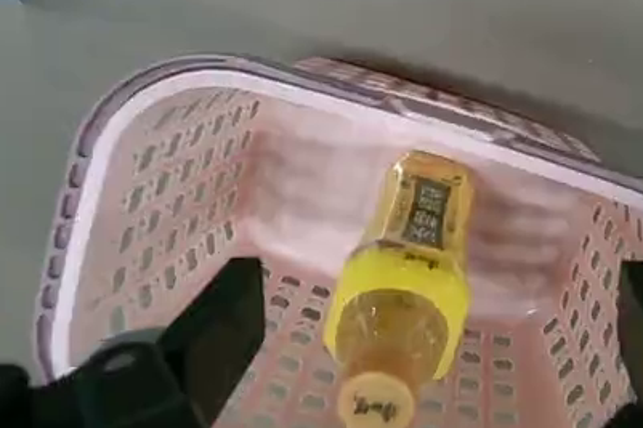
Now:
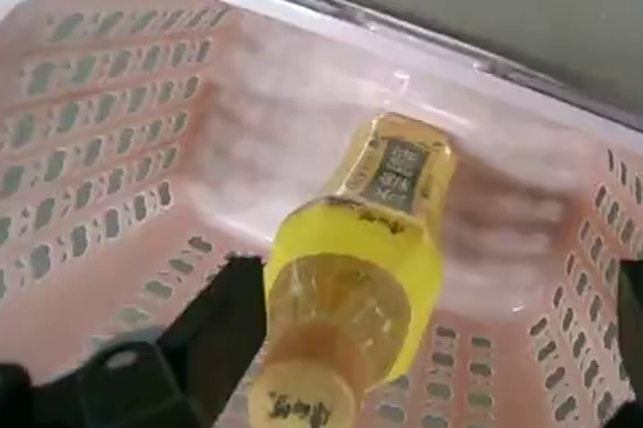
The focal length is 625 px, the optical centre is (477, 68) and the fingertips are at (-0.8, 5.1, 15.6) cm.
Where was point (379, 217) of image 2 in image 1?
[418, 255]
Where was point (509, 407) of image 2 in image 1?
[528, 395]
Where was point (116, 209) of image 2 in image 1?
[194, 247]
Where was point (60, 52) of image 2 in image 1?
[159, 136]
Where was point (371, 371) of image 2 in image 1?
[422, 375]
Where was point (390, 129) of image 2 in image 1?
[416, 167]
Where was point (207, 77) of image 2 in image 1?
[257, 129]
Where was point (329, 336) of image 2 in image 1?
[389, 352]
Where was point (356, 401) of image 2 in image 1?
[413, 399]
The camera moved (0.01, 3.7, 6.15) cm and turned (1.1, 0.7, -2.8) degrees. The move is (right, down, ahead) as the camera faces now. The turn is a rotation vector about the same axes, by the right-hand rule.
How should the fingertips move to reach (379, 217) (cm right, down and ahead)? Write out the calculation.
Match in image 1: (418, 255)
Lens distortion: small
With the camera's turn undone = (418, 255) rotated by (-1.1, -0.7, 2.8) degrees = (400, 265)
Disparity in y = 265 − 217 = 48 px
Pixels from centre = 265 − 68 = 197 px
Depth = (focal length × move down − pixels from centre × move ahead) / disparity = (625 × 3.7 − 197 × 6.15) / 48 = (2312.5 − 1211.55) / 48 = 1100.95 / 48 = 22.9 cm
Right of the camera = (x − centre x) × depth / focal length = (379 − 477) × 22.9 / 625 = -3.6 cm
Down from the camera = (y − centre y) × depth / focal length = (217 − 68) × 22.9 / 625 = 5.5 cm
Offset = (right, down, depth) − fingertips = (-3.6, 5.5, 22.9) − (-0.8, 5.1, 15.6) = (-2.8, 0.4, 7.3) cm
Would closing now pinch that exact spot? no
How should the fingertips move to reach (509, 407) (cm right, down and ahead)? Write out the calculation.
Match in image 1: (528, 395)
Lens distortion: small
With the camera's turn undone = (528, 395) rotated by (-1.1, -0.7, 2.8) degrees = (504, 412)
Disparity in x = 504 − 509 = -5 px, too small to triangulate
Estimated depth ≈ 30.2 cm
Right of the camera ≈ 1.6 cm
Down from the camera ≈ 16.6 cm
Offset = (right, down, depth) − fingertips = (1.6, 16.6, 30.2) − (-0.8, 5.1, 15.6) = (2.4, 11.5, 14.6) cm
Would closing now pinch that exact spot? no
